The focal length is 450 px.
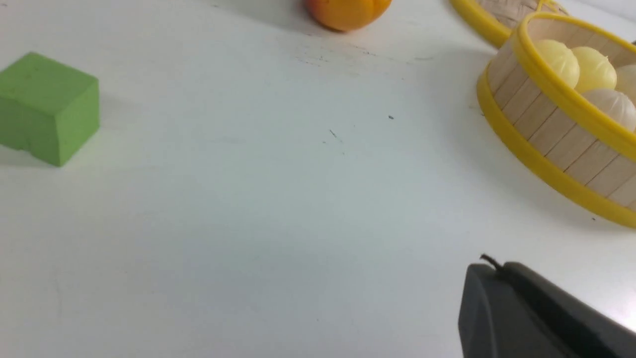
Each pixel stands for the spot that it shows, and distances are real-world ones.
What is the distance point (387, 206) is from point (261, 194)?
0.081 metres

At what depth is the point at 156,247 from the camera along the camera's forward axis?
210 millimetres

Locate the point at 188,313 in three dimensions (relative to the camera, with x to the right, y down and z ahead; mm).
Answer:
(-57, 56, 195)

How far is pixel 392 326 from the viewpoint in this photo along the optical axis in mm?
225

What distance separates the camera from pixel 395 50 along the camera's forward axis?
0.424 meters

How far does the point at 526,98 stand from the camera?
364mm

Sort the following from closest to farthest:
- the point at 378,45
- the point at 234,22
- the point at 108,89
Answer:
the point at 108,89
the point at 234,22
the point at 378,45

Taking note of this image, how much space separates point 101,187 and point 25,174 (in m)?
0.034

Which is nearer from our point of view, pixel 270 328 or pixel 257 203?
pixel 270 328

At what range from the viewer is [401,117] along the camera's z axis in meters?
0.353

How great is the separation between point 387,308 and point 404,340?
18 mm

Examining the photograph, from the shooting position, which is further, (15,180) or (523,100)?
(523,100)

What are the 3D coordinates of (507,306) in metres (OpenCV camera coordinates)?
(0.039, 0.026, 0.095)

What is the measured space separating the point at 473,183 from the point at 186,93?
209 mm

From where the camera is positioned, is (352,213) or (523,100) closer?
(352,213)

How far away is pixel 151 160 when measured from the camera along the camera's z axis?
24.2 centimetres

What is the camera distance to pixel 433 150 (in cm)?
33.8

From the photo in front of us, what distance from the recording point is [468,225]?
0.295 metres

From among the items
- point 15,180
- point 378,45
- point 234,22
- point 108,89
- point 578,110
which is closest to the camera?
point 15,180

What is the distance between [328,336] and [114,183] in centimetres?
12.9

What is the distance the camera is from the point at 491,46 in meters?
0.511

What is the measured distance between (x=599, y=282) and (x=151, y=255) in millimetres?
283

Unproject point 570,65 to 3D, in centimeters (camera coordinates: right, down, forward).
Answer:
(21.5, -10.3, 38.8)
